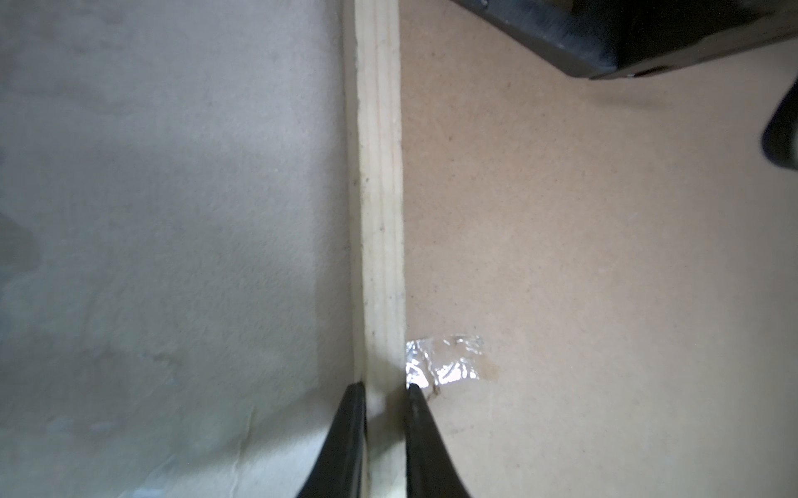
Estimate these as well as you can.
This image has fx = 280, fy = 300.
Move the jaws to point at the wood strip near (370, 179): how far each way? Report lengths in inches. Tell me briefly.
Just 0.1 in left and 2.6 in up.
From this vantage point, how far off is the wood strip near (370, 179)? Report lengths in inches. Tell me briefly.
Close to 3.4 in.
